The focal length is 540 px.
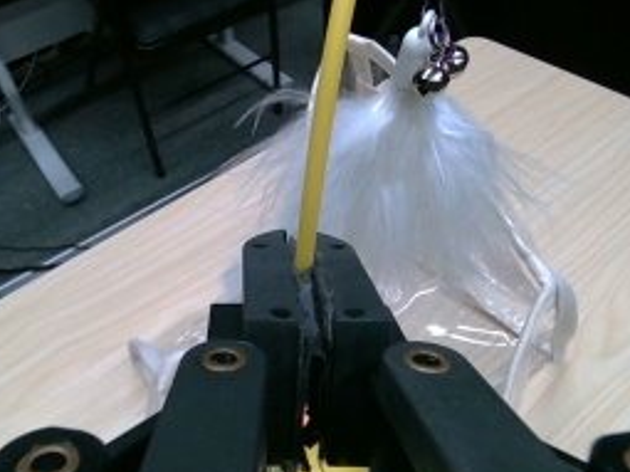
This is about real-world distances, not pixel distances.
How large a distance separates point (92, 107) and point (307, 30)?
2.774ft

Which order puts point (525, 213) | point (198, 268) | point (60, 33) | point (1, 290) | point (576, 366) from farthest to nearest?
point (60, 33)
point (1, 290)
point (525, 213)
point (198, 268)
point (576, 366)

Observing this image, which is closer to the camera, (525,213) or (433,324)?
(433,324)

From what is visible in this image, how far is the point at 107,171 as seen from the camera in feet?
5.12

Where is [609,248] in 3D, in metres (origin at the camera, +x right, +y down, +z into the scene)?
(0.248, 0.011, 0.491)

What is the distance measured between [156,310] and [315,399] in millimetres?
390

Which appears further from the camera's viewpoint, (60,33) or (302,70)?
(302,70)

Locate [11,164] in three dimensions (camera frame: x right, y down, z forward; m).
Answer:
(-0.960, -0.228, 1.591)

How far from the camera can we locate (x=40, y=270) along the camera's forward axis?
1315mm

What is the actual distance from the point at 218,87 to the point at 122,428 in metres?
1.58

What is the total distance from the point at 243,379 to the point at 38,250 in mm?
1483

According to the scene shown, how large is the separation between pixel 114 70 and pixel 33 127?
425mm

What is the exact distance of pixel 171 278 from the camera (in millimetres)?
475

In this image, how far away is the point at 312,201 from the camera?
0.10 m

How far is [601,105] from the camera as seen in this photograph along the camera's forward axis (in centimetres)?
62.2

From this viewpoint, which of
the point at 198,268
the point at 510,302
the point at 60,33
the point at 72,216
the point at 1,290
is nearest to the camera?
the point at 510,302

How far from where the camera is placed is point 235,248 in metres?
0.50

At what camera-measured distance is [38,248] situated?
136.8 centimetres

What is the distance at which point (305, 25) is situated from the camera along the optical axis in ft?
6.78

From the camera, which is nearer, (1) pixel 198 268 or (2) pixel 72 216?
(1) pixel 198 268

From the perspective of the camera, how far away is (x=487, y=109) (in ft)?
2.05

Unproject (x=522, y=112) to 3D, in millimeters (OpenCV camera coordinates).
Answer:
(222, -134, 618)

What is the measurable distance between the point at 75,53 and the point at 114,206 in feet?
2.81
